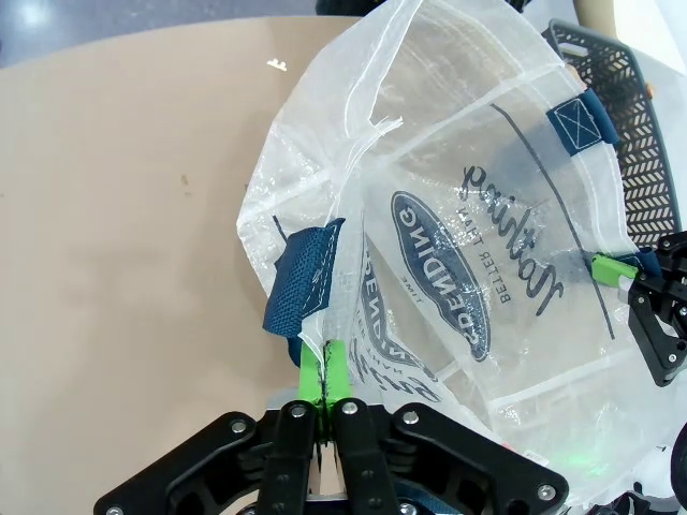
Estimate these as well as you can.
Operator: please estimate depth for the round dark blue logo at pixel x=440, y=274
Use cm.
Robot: Close to 30.5 centimetres.
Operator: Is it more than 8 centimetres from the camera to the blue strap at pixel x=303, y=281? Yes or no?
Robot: Yes
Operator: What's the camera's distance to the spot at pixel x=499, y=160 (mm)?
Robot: 252 millimetres, roughly.
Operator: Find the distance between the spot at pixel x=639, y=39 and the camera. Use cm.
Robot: Depth: 68.1 centimetres.
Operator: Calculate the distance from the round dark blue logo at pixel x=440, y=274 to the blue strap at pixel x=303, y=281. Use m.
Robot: I get 0.191 metres.
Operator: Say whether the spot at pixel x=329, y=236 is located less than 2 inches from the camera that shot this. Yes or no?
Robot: No
